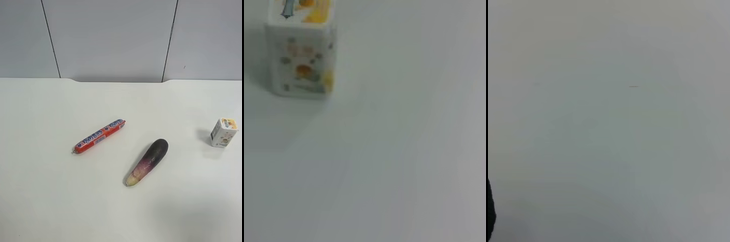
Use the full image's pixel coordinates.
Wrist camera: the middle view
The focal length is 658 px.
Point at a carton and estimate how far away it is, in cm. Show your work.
Location: (302, 37)
Opposite edges: (265, 38), (335, 38)
Apparent span = 335 - 265 = 70 px
Actual span ≈ 4.1 cm
Distance = focal length × actual span / apparent span = 658 × 4.1 / 70 = 38.5 cm
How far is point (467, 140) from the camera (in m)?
0.420
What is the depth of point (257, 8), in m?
0.490
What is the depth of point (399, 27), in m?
0.474
